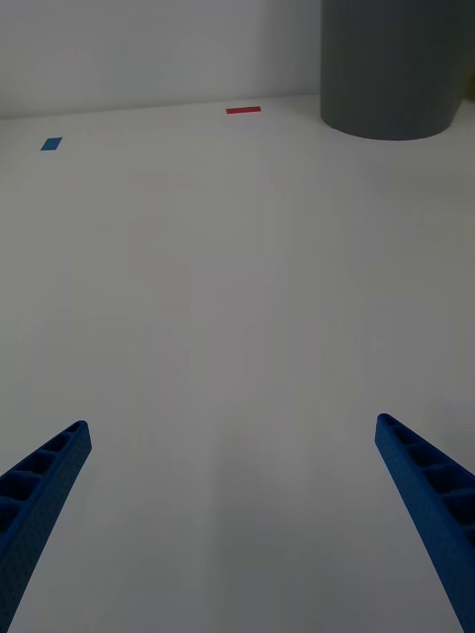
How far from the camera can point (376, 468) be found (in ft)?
0.58

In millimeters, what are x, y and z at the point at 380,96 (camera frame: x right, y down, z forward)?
(150, -231, 401)

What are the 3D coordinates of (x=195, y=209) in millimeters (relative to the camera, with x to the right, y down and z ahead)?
(-36, -97, 346)

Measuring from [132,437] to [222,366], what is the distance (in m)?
0.06

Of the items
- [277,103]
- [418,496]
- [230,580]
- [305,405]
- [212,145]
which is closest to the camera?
[418,496]

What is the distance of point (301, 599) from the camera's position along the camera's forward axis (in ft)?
0.47

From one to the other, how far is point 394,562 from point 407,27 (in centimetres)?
42.3

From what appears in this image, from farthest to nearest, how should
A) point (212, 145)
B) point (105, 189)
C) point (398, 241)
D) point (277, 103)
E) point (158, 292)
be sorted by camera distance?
point (277, 103), point (212, 145), point (105, 189), point (398, 241), point (158, 292)

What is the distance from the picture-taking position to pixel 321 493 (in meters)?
0.17

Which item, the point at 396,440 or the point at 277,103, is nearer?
the point at 396,440

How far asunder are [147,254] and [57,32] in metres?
0.38

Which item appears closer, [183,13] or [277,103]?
[183,13]

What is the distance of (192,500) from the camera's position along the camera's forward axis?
172 millimetres

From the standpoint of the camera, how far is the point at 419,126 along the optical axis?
0.42 metres

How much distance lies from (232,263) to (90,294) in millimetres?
103

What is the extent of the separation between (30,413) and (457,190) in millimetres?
379

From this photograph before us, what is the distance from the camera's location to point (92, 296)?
27.1cm

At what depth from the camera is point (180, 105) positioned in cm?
54.0

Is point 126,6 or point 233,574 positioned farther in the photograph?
point 126,6

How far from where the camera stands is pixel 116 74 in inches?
19.98

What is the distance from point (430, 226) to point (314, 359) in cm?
17.1

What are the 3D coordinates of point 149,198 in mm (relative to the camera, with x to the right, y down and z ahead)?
(-81, -113, 363)

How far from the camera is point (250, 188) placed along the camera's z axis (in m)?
0.37
